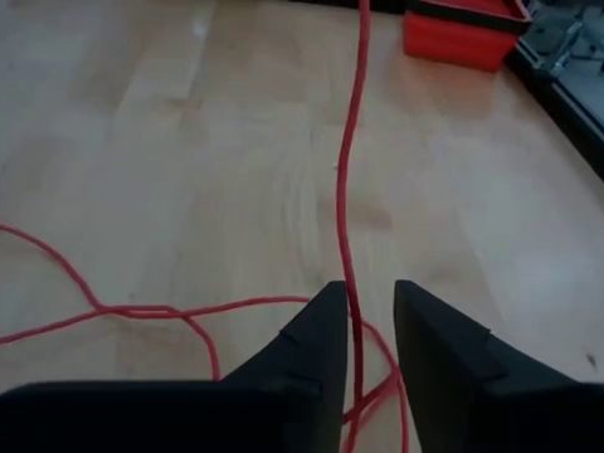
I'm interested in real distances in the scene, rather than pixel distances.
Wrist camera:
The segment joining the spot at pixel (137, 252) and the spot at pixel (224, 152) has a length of 0.087 m.
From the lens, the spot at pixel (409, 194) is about 0.248 m away.
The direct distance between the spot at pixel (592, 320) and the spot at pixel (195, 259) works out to 0.200 m.
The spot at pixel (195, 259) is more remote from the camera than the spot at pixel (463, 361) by 0.140 m.
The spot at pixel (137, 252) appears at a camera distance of 0.201 m.
